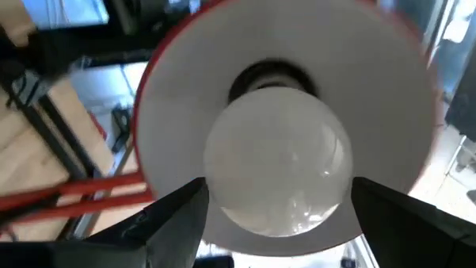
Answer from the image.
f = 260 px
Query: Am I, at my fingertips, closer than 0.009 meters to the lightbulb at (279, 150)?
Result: no
